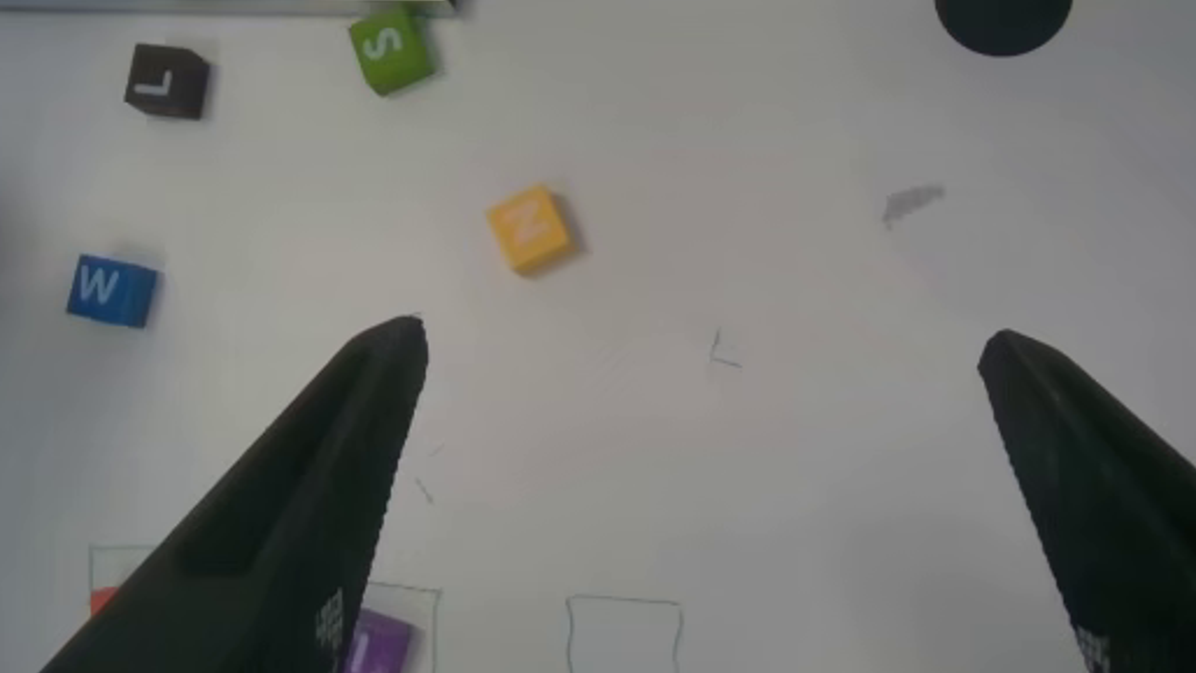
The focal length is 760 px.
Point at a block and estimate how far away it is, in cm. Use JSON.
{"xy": [171, 71], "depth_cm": 35.4}
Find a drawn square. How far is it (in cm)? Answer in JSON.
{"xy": [627, 632], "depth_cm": 32.9}
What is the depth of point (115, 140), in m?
0.372
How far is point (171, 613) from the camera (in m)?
0.073
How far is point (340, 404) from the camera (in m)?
0.102
